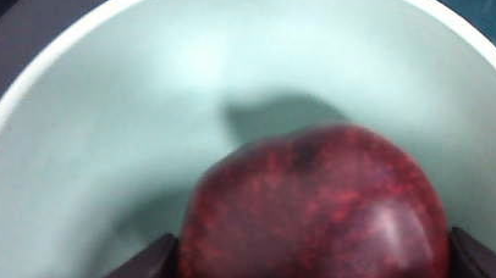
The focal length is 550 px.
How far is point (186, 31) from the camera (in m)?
0.135
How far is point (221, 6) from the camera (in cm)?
13.2
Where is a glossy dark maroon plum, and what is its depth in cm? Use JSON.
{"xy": [314, 259], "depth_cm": 9.4}
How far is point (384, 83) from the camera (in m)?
0.142
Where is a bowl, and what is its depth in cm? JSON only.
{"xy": [216, 55], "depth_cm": 14.5}
